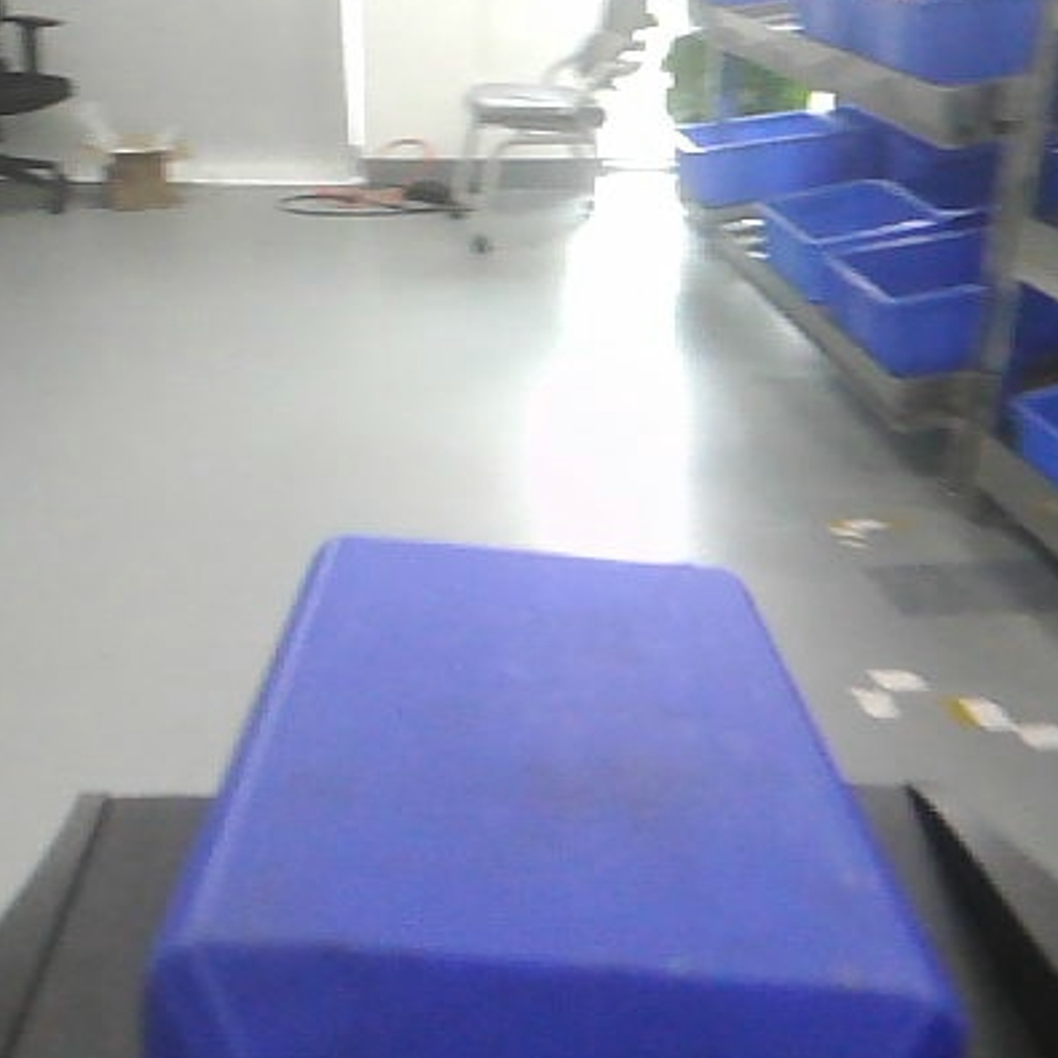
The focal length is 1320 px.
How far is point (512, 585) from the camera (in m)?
0.112
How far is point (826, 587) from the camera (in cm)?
224.1
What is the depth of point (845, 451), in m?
2.737
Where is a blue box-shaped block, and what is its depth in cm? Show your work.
Pixel: (537, 882)
Endpoints: (186, 871), (887, 871)
Size in pixels = 887 - 186 = 701 px
Physical size ≈ 4.2 cm
Depth = focal length × physical size / size in pixels = 1320 × 4.2 / 701 = 7.9 cm
